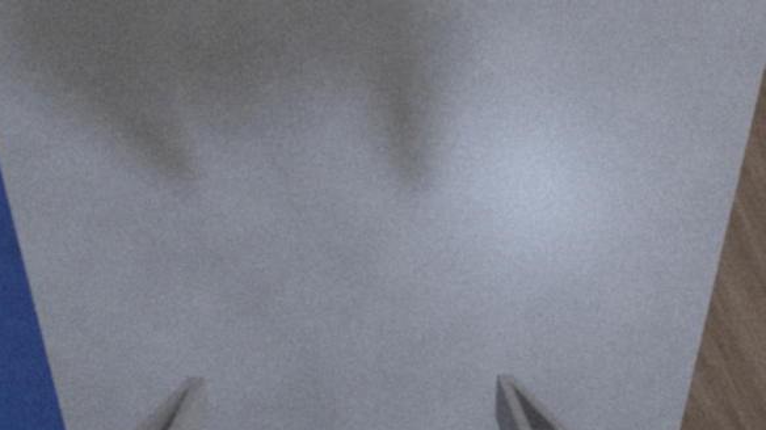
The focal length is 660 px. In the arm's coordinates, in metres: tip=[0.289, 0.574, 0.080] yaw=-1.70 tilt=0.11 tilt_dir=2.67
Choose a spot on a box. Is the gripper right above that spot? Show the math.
Box: at (370, 215)
Going straight down, the gripper lands at: (361, 254)
Gap right in the picture ≈ 0.003 m
Gap up in the picture ≈ 0.011 m
Picture right, in the arm's axes = (cos(yaw), sin(yaw)) = (cos(-1.70), sin(-1.70)) = (-0.129, -0.992)
Picture up, in the arm's axes = (-sin(yaw), cos(yaw)) = (0.992, -0.129)
Move = gap right × picture right + gap up × picture up = 0.003 × (-0.129, -0.992) + 0.011 × (0.992, -0.129) = (0.011, -0.004) m
Target = tip + move = (0.289, 0.574) + (0.011, -0.004) = (0.300, 0.570) m
Distance to move = √(0.011² + (-0.004)²) = 0.012 m
Lined up (within 0.02 m)? 0.012 < 0.02, so yes
